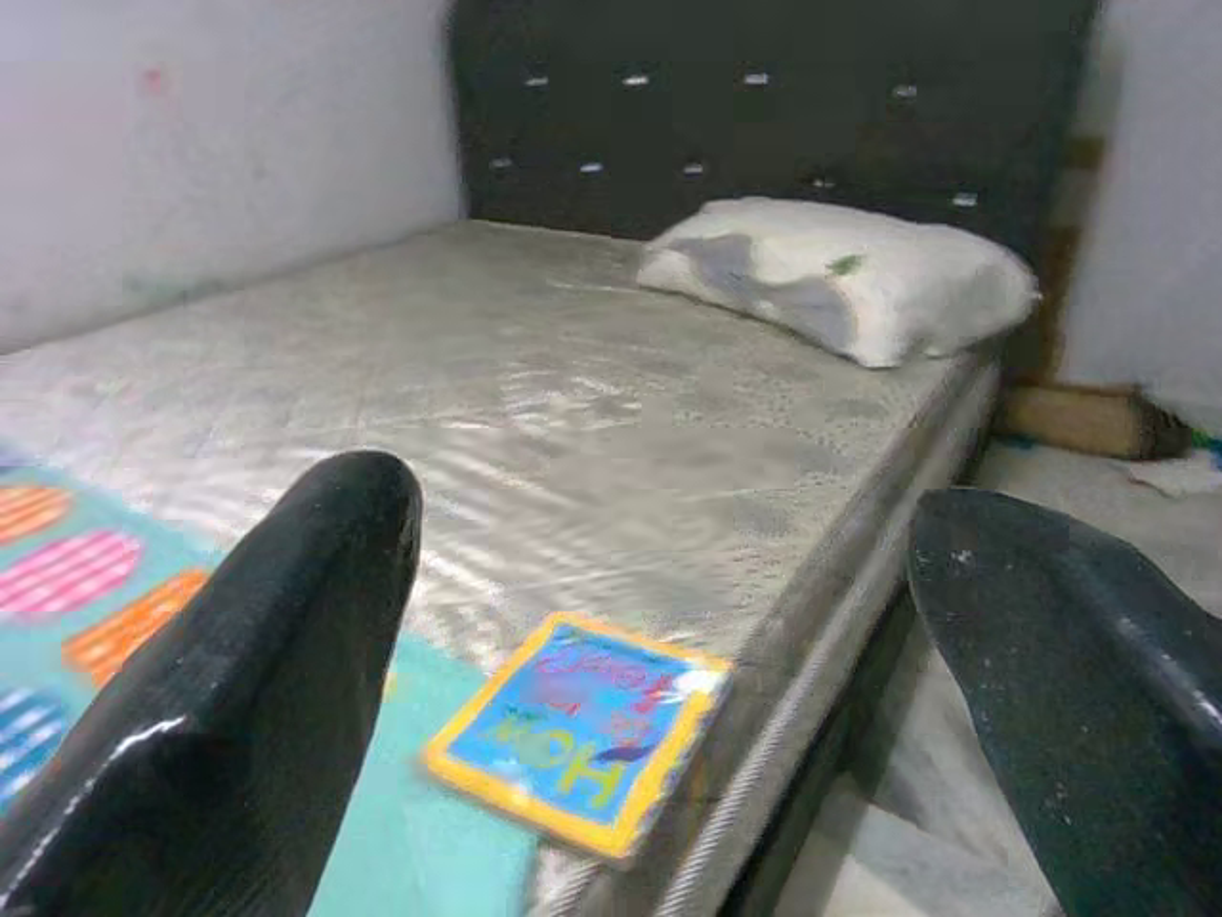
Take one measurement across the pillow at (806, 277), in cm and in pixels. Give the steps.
Real size ≈ 62.2 cm
Endpoints: (645, 248), (1024, 317)
Apparent size = √((1024 − 645)² + (317 − 248)²) = 385 px
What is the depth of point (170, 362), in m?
1.089
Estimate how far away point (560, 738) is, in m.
0.530
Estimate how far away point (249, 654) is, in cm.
6.2
